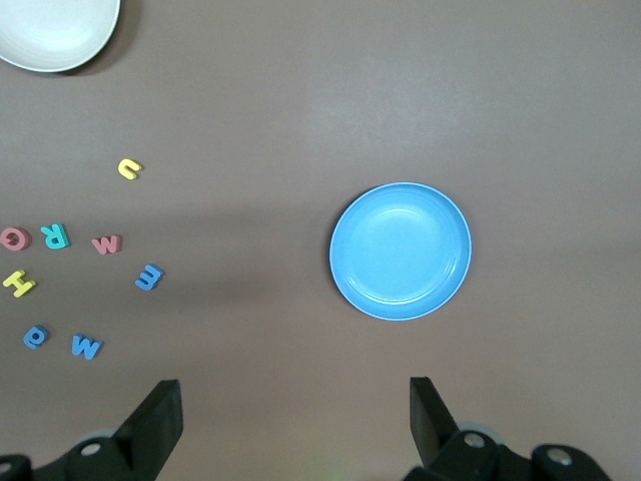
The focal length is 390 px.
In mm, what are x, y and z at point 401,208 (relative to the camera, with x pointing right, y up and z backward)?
(109, 46, -543)

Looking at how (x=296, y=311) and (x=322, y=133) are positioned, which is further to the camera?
(x=296, y=311)

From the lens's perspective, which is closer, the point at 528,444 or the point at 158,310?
the point at 158,310

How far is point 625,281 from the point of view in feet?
1.893

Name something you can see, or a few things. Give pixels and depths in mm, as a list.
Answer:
- blue plate (401, 252): 556 mm

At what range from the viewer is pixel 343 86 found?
1.672ft

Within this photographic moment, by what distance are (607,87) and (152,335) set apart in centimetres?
73.0

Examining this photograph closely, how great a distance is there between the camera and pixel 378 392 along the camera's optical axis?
610 mm

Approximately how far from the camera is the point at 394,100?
1.690 ft

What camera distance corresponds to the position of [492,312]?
1.914 feet

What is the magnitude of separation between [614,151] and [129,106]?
0.664 m

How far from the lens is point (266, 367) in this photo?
1.953ft

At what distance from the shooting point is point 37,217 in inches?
21.11

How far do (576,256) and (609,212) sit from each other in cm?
7.5

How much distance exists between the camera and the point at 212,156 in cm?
52.5

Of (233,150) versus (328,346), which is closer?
(233,150)

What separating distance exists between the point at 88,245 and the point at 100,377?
209mm

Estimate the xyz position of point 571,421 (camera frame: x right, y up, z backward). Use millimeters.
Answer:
(407, -294, -629)
